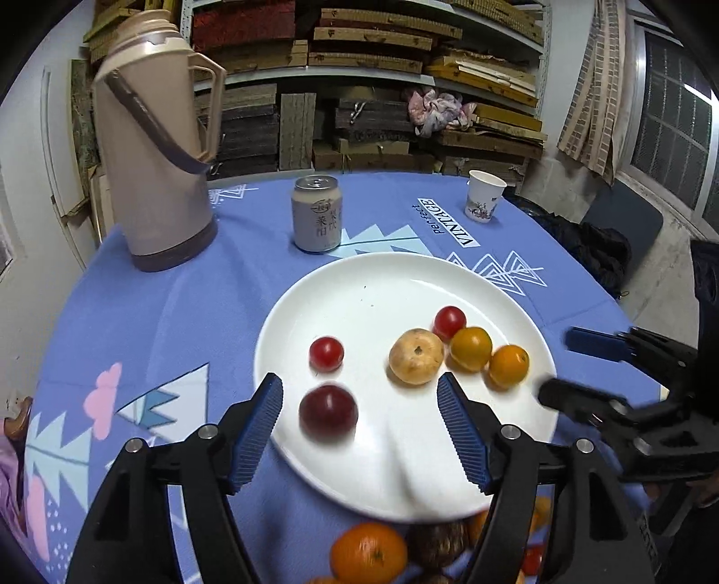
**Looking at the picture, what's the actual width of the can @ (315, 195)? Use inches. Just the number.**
2.4

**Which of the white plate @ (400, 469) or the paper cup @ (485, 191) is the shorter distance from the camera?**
white plate

